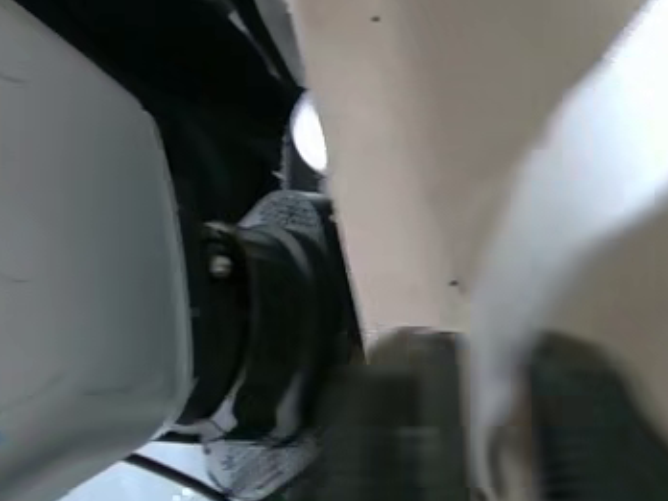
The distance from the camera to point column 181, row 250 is 23.6 centimeters.
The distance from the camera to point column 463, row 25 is 16.3 centimeters.
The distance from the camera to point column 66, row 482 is 20.7 centimeters.
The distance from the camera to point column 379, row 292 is 16.4 centimeters.
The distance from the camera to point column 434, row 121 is 16.2 centimeters.
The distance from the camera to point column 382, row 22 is 18.4 centimeters.
